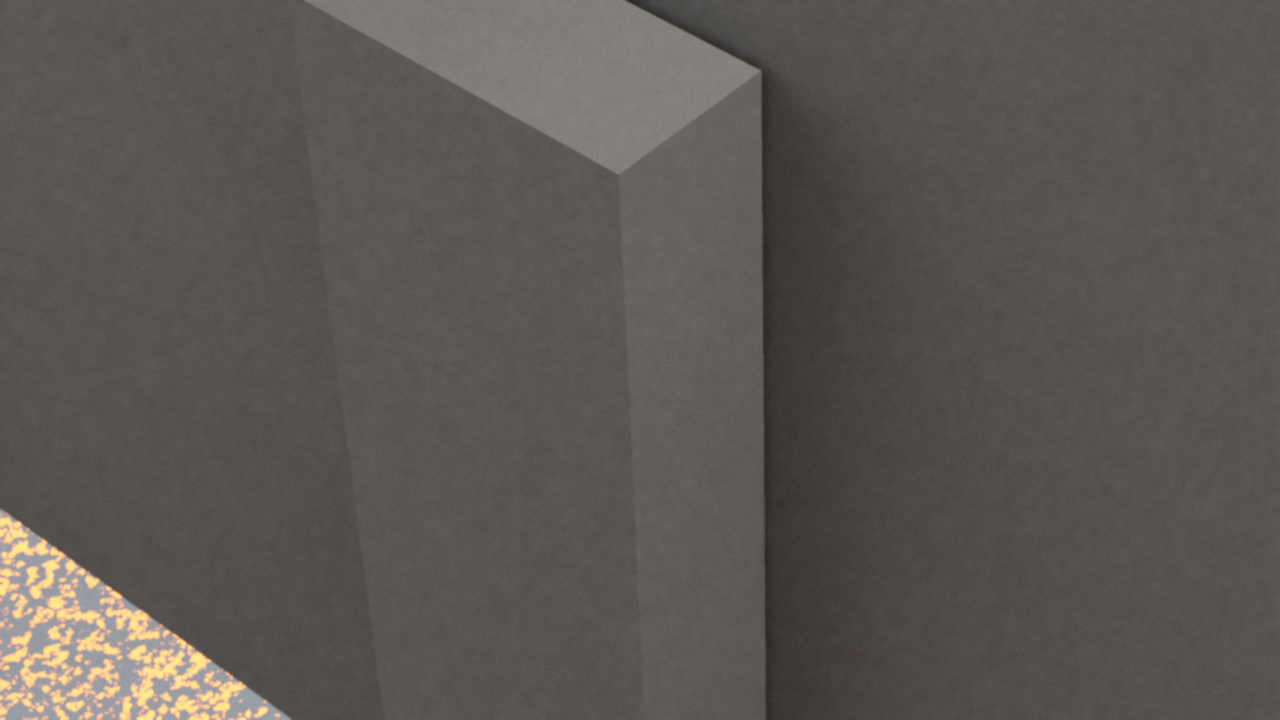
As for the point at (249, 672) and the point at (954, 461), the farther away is the point at (249, 672).
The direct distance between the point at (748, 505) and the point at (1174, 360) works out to 8.3 cm.
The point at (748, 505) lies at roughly 41.9 cm from the camera.
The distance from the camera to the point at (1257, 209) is 33.0 cm.
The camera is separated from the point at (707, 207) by 37.7 cm.
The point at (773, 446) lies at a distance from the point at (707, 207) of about 5.0 cm.
